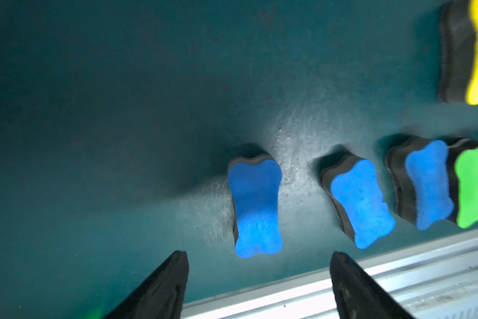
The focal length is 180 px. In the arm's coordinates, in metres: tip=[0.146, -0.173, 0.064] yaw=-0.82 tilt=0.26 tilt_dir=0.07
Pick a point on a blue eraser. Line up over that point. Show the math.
Blue eraser: pixel (256, 205)
Going straight down, the gripper lands at: (251, 220)
Error right in the image ≈ 0.003 m
Error up in the image ≈ 0.011 m
Image right, in the arm's axes = (cos(yaw), sin(yaw)) = (cos(-0.82), sin(-0.82)) = (0.682, -0.731)
Image up, in the arm's axes = (-sin(yaw), cos(yaw)) = (0.731, 0.682)
Move = error right × image right + error up × image up = 0.003 × (0.682, -0.731) + 0.011 × (0.731, 0.682) = (0.010, 0.005) m
Goal = tip + move = (0.146, -0.173) + (0.010, 0.005) = (0.156, -0.168) m
Distance to move = √(0.010² + 0.005²) = 0.011 m
Lined up before moving (within 0.02 m)? 0.011 < 0.02, so yes
